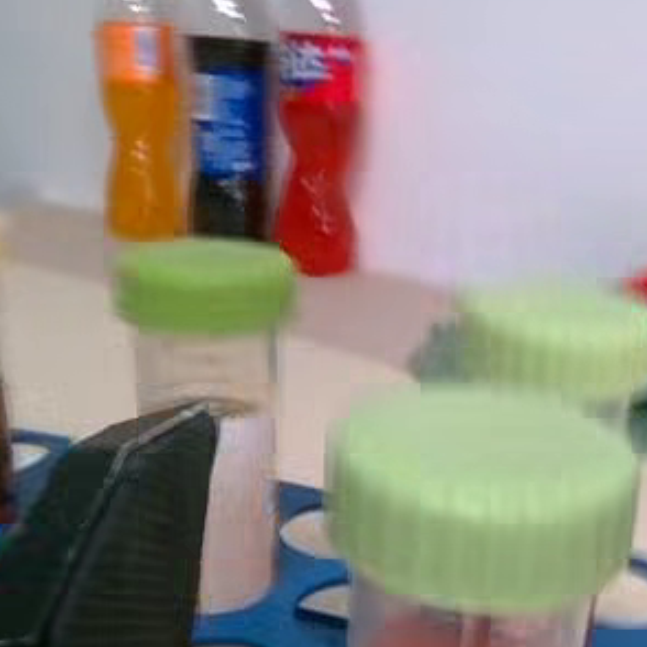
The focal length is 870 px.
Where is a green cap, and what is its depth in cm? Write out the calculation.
Location: (476, 500)
Edge pixels: (329, 483), (633, 517)
Size in the image = √((633 − 329)² + (517 − 483)²) = 306 px
Actual size ≈ 3.1 cm
Depth = focal length × actual size ÷ size in the image = 870 × 3.1 ÷ 306 = 8.8 cm
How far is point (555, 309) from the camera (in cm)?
15.3
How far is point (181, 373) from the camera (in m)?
0.167
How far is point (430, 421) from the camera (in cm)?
9.8
